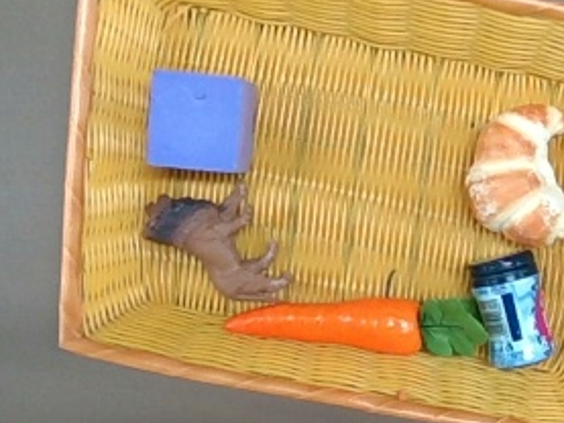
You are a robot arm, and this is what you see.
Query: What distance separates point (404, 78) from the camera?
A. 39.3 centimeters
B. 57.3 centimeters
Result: B. 57.3 centimeters
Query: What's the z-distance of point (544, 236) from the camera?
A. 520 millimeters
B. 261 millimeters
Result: A. 520 millimeters
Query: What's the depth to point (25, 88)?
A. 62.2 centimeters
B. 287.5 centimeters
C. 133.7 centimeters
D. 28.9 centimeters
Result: A. 62.2 centimeters
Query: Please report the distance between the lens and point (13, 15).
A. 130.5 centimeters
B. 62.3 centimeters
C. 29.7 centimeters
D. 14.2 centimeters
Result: B. 62.3 centimeters
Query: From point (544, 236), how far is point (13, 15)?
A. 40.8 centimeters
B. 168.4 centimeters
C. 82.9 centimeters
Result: A. 40.8 centimeters
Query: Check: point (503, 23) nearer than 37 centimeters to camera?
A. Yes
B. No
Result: B. No
